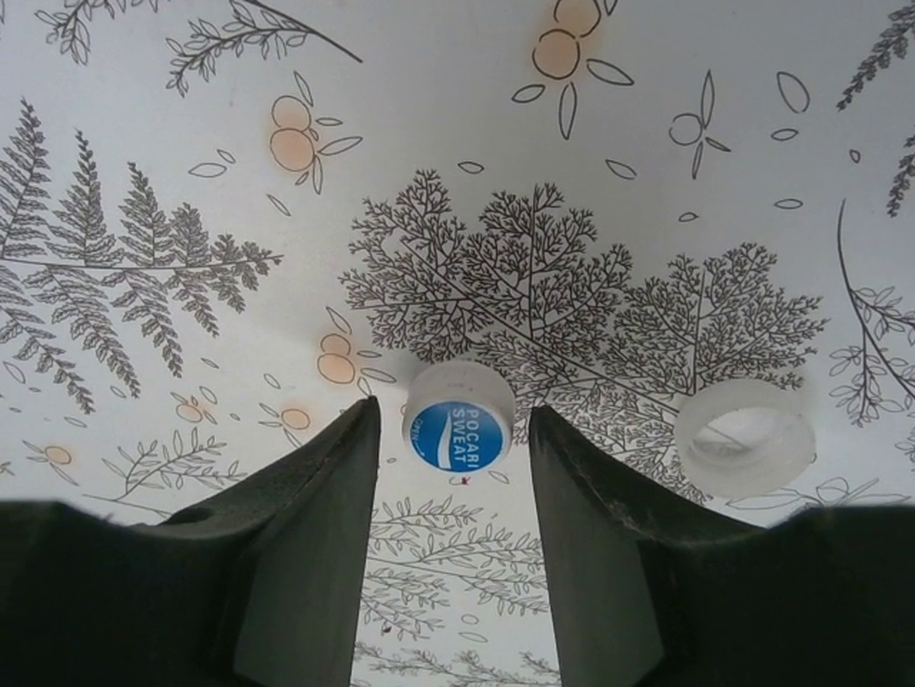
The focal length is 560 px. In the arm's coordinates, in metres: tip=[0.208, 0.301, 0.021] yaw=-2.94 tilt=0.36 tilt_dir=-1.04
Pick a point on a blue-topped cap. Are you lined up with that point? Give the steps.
Blue-topped cap: pixel (458, 415)
Going straight down, the gripper lands at: (453, 413)
Offset right in the picture ≈ 0.003 m
Offset up in the picture ≈ 0.008 m
Picture right, in the arm's axes = (cos(yaw), sin(yaw)) = (cos(-2.94), sin(-2.94)) = (-0.980, -0.200)
Picture up, in the arm's axes = (-sin(yaw), cos(yaw)) = (0.200, -0.980)
Move = offset right * picture right + offset up * picture up = 0.003 * (-0.980, -0.200) + 0.008 * (0.200, -0.980) = (-0.001, -0.008) m
Goal = tip + move = (0.208, 0.301) + (-0.001, -0.008) = (0.207, 0.293) m
Distance to move = sqrt((-0.001)^2 + (-0.008)^2) = 0.008 m
Lined up (within 0.02 m)? 0.008 < 0.02, so yes
